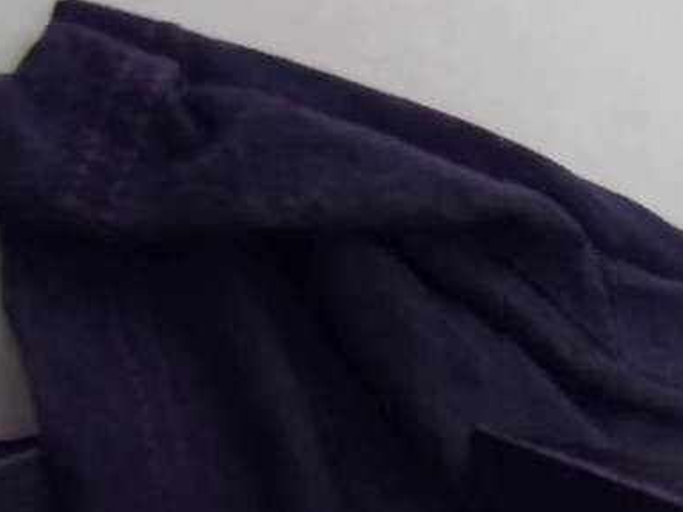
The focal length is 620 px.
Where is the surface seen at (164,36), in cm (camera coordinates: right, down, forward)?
(-3.6, -4.7, 11.9)

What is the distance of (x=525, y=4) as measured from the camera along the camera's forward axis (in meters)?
0.215

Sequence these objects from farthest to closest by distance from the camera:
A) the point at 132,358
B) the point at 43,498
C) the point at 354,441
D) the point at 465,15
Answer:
the point at 465,15
the point at 354,441
the point at 132,358
the point at 43,498

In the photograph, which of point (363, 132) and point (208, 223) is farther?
point (363, 132)

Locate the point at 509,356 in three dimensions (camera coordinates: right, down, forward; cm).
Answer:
(4.2, 2.5, 14.9)

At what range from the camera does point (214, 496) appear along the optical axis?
0.104 m

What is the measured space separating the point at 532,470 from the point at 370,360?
0.158 ft

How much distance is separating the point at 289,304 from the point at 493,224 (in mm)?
55

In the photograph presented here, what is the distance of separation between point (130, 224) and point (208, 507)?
0.053 metres

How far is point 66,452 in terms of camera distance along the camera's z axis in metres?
0.089

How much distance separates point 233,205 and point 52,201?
32 mm

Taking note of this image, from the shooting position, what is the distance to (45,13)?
0.379 ft

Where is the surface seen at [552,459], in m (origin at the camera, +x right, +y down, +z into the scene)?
(0.030, 0.028, 0.080)

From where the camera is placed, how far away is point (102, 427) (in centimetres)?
9.5

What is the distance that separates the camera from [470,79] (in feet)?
0.611

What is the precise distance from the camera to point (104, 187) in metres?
0.099

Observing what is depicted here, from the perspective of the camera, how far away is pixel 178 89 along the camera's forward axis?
0.360ft

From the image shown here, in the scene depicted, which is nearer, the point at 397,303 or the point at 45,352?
the point at 45,352

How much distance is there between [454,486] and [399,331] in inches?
1.52

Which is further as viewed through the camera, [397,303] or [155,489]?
[397,303]

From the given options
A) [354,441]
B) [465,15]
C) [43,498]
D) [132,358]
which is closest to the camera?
[43,498]

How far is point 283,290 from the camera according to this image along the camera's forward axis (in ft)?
0.405

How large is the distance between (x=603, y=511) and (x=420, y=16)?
153 mm
